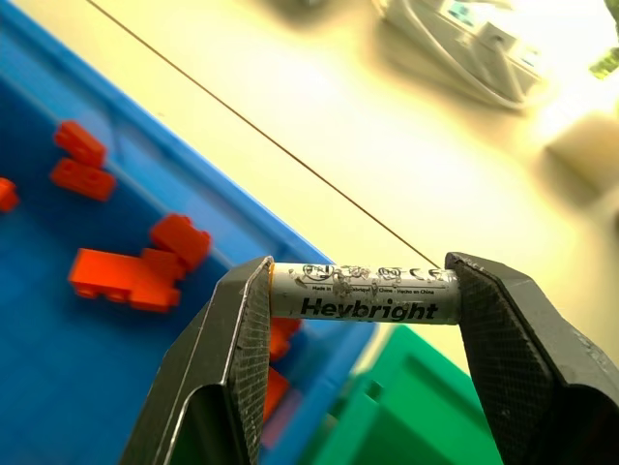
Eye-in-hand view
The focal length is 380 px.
Report the longest visible dimension of the silver-grey battery. Report lengths in millimetres. Just the number. 46
Can I get the width of the silver-grey battery in millimetres? Just the number. 13
